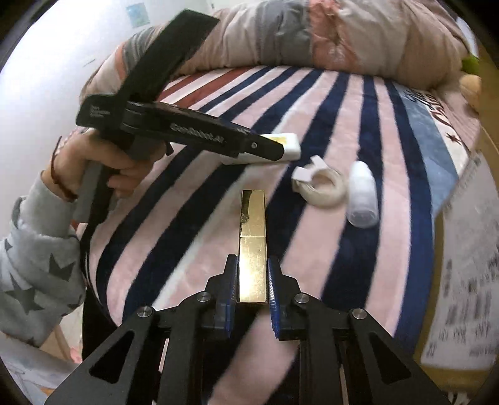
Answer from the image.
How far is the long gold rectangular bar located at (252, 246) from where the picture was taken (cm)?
The depth is 13 centimetres.
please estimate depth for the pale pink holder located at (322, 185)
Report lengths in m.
Roughly 0.16 metres.
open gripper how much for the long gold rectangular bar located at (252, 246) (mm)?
18 millimetres wide.
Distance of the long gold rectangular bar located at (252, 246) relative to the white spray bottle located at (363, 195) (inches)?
I'd say 4 inches.
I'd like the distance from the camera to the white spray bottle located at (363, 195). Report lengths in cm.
About 13 centimetres from the camera.
